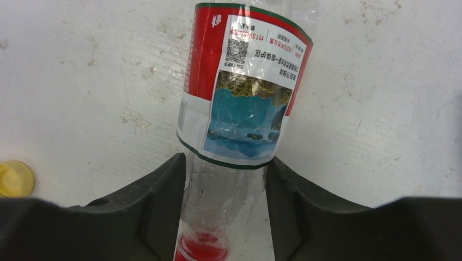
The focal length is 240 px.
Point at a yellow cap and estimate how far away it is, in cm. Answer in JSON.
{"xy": [16, 176], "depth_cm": 16.1}
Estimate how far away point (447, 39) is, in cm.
15.3
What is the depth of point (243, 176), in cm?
13.8
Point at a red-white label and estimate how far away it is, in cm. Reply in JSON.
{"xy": [250, 46], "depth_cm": 9.0}
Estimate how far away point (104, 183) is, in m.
0.17
